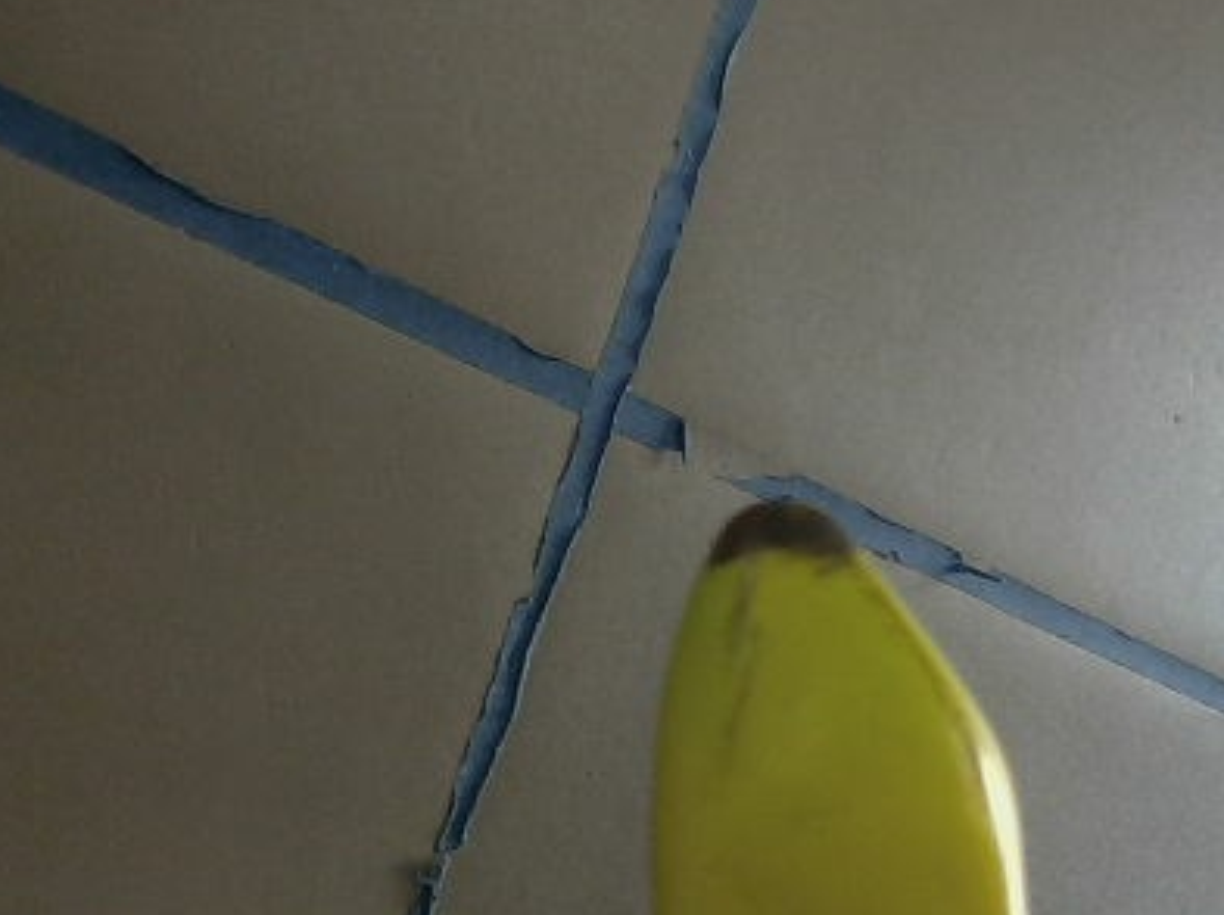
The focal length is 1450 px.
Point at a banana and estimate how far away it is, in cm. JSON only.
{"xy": [839, 838], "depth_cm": 12.1}
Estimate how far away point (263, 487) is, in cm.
28.3
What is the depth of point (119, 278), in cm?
26.6
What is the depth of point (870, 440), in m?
0.380
